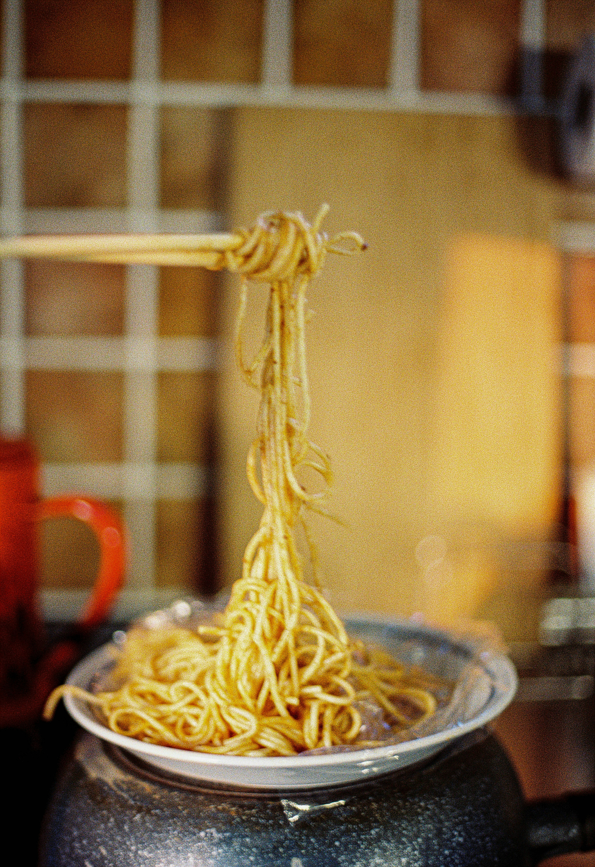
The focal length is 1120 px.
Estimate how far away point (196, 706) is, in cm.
54.0
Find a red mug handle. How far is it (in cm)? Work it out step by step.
Pixel: (106, 551)
Edge pixels: (80, 497), (105, 616)
Apparent size = √((105 − 80)² + (616 − 497)²) = 122 px
Physical size ≈ 7.3 cm
Distance = focal length × physical size / apparent size = 1120 × 7.3 / 122 = 67.0 cm
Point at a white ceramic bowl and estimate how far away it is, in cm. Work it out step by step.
Pixel: (332, 764)
Edge pixels: (82, 726), (515, 688)
Apparent size = √((515 − 82)² + (726 − 688)²) = 435 px
Physical size ≈ 19.0 cm
Distance = focal length × physical size / apparent size = 1120 × 19.0 / 435 = 48.9 cm
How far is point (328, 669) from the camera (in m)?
0.556
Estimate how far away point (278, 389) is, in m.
0.541
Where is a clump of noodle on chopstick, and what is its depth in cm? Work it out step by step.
Pixel: (271, 600)
Edge pixels: (249, 752), (297, 214)
Apparent size = √((297 − 249)² + (752 − 214)²) = 540 px
Physical size ≈ 26.3 cm
Distance = focal length × physical size / apparent size = 1120 × 26.3 / 540 = 54.5 cm
